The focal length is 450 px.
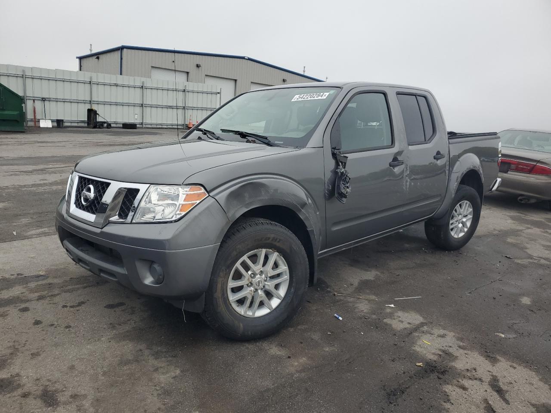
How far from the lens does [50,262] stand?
13.8 ft

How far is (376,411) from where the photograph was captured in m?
2.38

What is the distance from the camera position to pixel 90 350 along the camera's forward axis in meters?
2.79

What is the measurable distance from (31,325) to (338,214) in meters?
2.34

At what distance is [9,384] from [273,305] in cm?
159

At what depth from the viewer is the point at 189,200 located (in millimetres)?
2615

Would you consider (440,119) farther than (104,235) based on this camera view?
Yes

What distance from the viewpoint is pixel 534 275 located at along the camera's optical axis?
4781 mm

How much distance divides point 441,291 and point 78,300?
3.14 metres

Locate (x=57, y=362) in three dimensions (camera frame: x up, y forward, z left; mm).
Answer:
(-926, 2648, 1297)

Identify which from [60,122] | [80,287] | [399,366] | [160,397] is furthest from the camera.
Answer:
[60,122]

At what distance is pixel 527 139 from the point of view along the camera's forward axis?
359 inches

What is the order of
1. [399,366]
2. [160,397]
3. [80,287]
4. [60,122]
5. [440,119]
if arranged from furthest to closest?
[60,122], [440,119], [80,287], [399,366], [160,397]

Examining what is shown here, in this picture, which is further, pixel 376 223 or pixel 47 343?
pixel 376 223

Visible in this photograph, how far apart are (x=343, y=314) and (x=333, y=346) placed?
523 mm

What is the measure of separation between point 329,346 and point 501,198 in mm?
7890

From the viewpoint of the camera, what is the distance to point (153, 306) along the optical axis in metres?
3.43

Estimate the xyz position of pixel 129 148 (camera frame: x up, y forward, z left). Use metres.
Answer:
(0.46, 3.48, 1.14)

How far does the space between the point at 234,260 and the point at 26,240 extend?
3.11 metres

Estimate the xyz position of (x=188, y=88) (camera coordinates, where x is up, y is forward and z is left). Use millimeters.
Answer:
(7670, 28891, 5630)

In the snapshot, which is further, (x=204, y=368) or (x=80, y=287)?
(x=80, y=287)

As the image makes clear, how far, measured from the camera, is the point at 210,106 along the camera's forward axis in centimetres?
3030

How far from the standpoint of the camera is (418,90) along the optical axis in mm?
4707
